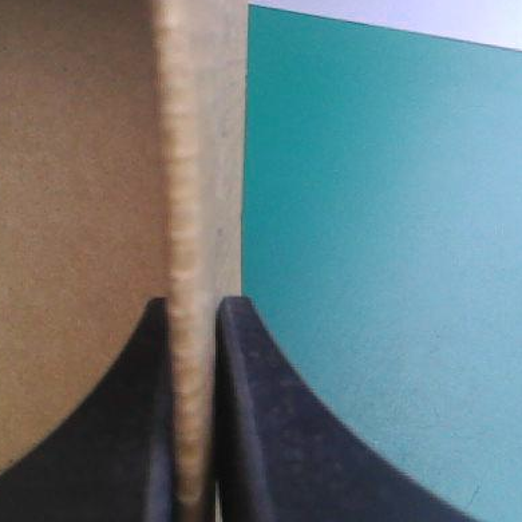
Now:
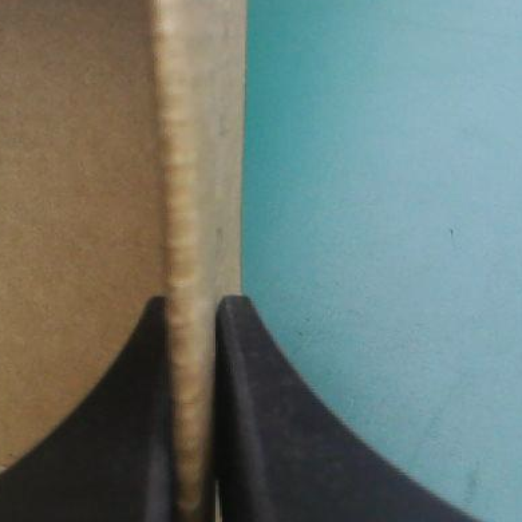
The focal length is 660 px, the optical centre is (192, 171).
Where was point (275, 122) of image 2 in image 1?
[417, 159]
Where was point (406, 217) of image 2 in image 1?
out of view
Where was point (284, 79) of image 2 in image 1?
[426, 125]
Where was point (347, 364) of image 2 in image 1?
[481, 356]
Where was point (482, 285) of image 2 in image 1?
out of view
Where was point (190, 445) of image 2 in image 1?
moved
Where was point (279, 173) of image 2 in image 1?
[420, 199]
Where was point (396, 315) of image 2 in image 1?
out of view
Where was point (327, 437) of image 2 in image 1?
on the gripper
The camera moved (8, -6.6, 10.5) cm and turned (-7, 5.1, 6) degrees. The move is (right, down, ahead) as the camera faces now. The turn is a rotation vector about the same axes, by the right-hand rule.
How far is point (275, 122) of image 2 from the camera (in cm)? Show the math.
In image 1: (417, 159)
Lens distortion: small
Corrected for the turn = (417, 159) rotated by (7, -5.1, -6) degrees = (349, 59)
Shift in x = 349 - 275 = 74 px
Pixels from centre = 349 - 192 = 157 px
Depth = (focal length * move right - pixels from centre * move ahead) / shift = (660 * 8 - 157 * 10.5) / 74 = (5280 - 1648.5) / 74 = 3631.5 / 74 = 49.1 cm
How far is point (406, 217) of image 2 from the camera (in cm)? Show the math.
In image 1: out of view, so can't triangulate
Depth: about 44.4 cm
